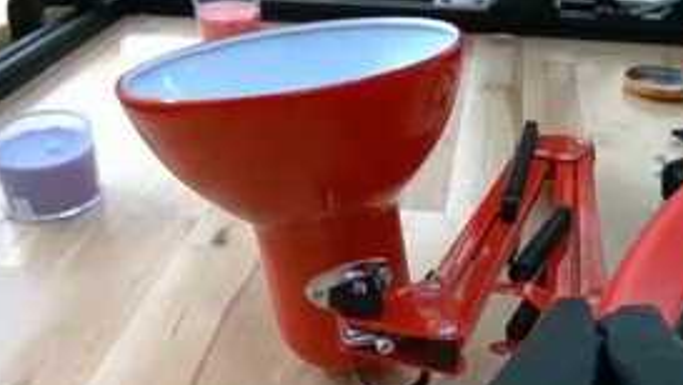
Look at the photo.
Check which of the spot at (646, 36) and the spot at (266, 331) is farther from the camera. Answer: spot at (646, 36)
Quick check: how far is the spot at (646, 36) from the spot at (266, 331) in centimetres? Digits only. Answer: 50.1
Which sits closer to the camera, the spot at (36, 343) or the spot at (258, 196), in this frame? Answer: spot at (258, 196)
